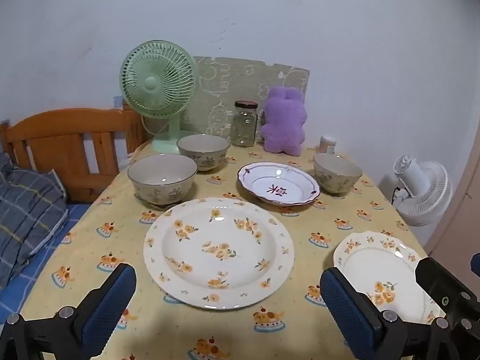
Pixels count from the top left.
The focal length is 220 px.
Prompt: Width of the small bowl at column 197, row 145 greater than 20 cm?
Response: No.

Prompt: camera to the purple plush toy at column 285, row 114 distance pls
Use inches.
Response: 24.1 in or so.

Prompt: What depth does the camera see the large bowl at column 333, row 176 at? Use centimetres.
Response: Somewhere near 43.2 cm.

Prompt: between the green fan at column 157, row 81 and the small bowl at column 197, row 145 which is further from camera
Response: My answer is the small bowl.

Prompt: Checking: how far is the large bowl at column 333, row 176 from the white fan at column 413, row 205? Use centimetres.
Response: About 51.6 cm apart.

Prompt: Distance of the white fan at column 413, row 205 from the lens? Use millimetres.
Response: About 615 mm.

